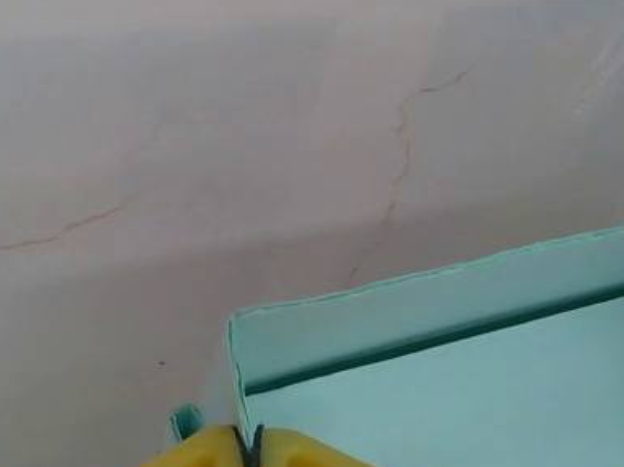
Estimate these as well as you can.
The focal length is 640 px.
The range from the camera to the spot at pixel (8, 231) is 248 mm.
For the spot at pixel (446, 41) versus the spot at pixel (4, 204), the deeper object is the spot at pixel (446, 41).
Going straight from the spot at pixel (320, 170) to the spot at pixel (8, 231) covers 143 mm.
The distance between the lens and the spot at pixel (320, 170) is 309 mm.
